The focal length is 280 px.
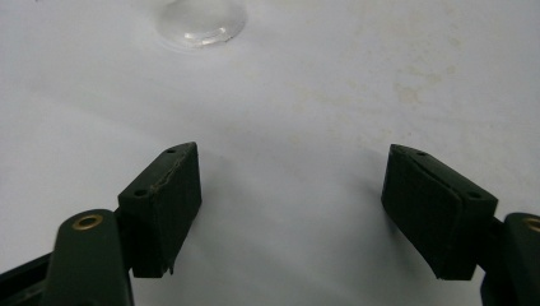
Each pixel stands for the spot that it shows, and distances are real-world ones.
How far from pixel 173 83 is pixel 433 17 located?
15.1 centimetres

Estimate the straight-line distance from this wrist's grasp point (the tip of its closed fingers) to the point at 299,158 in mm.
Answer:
6

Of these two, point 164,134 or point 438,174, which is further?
point 164,134

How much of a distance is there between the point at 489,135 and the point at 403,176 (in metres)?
0.072

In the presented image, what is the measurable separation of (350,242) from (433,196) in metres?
0.038

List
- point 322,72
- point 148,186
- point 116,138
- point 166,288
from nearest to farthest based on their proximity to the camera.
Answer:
point 148,186, point 166,288, point 116,138, point 322,72

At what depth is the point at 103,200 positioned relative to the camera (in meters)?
0.104

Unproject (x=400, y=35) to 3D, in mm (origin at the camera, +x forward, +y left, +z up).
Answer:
(151, -72, 65)

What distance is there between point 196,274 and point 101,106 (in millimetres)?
87

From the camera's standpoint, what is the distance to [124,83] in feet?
0.431

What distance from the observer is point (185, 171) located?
0.263 feet

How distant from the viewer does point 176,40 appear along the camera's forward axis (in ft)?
0.478

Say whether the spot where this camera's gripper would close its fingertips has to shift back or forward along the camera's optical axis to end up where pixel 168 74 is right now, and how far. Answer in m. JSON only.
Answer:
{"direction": "forward", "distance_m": 0.022}

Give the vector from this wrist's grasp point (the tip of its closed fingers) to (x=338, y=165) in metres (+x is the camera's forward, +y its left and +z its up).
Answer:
(0.001, -0.019, 0.002)

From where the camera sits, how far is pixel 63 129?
119 millimetres

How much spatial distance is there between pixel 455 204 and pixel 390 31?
0.122m

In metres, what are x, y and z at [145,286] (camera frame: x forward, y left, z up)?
(0.086, 0.039, -0.042)

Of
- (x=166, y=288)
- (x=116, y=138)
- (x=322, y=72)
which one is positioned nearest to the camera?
(x=166, y=288)

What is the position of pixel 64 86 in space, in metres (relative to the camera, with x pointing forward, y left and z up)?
(0.130, 0.097, 0.032)

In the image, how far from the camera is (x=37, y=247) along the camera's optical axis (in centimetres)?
9.6

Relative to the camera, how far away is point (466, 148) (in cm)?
11.8

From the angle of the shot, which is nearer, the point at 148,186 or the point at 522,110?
the point at 148,186

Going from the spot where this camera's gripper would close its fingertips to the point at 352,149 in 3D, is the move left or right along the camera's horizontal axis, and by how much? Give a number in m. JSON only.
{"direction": "right", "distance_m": 0.026}

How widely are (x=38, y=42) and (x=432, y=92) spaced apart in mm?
201

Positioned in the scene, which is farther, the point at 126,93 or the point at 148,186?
the point at 126,93

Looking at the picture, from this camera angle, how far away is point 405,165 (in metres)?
0.080

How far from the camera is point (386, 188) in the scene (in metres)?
0.095
